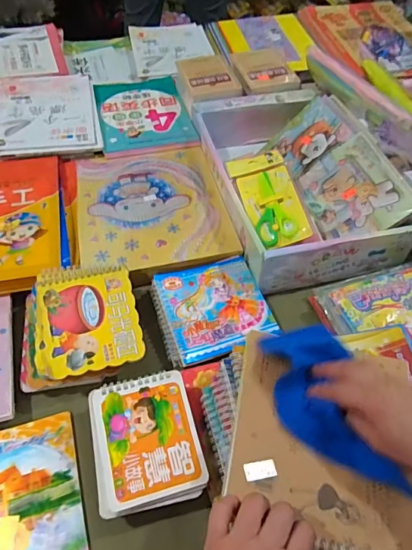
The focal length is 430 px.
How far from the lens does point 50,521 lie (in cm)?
46.7

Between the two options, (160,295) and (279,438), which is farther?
(160,295)

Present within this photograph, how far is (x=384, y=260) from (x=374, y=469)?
0.34 m

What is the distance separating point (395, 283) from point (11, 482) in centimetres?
56.6

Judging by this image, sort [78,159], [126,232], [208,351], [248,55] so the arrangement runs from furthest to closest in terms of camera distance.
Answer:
[248,55], [78,159], [126,232], [208,351]

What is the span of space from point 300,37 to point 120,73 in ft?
1.56

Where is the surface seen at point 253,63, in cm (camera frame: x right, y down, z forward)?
(10.0, -44.6, 91.4)

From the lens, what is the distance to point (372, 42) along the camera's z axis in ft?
3.48

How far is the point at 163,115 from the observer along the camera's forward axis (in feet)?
2.91

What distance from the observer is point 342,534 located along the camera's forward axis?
1.298ft

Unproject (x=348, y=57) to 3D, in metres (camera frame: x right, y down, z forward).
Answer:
(0.344, -0.525, 1.049)

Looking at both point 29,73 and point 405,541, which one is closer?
point 405,541

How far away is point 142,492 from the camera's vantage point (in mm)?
445

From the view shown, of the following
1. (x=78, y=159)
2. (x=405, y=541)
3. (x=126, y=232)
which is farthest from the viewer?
(x=78, y=159)

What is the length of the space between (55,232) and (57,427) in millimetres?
287

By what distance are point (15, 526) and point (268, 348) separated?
1.102 feet

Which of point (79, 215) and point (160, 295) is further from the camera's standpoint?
point (79, 215)

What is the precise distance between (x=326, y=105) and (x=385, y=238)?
30.9cm

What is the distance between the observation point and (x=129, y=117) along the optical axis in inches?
34.67

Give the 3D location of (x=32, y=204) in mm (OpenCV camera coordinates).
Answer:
(-277, -112, 694)

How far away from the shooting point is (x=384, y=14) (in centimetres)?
118.6

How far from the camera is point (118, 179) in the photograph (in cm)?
76.8

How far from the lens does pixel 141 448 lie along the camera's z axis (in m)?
0.47
